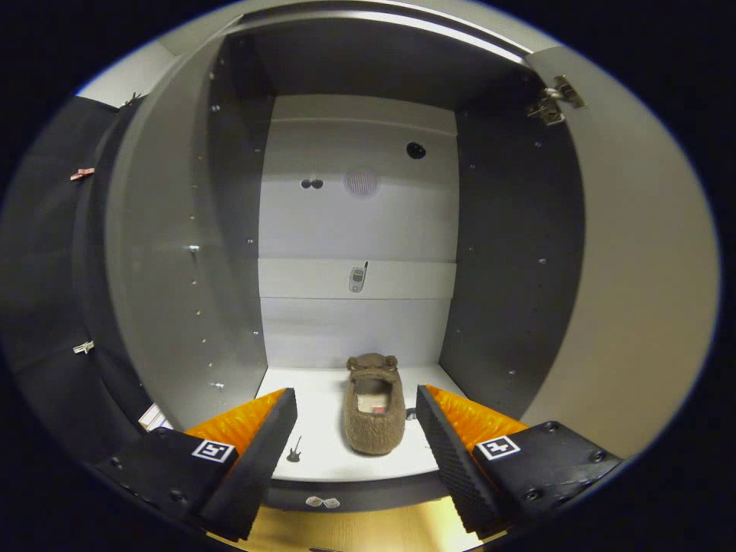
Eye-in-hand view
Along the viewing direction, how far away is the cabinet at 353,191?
approximately 38.9 cm
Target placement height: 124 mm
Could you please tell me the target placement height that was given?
124 mm
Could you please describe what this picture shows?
A fisheye view shows a gripper with orange-padded fingers in front of an open, dark-sided cabinet with a fuzzy brown slipper inside.
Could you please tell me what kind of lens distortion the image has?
Strong fisheye distortion with dark corners
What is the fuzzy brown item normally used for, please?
It is a slipper, worn to keep a foot warm and comfortable indoors.
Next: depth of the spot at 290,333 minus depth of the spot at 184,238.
approximately 25.2 cm
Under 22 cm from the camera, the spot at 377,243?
no
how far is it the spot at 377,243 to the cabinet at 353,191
approximately 10.7 cm
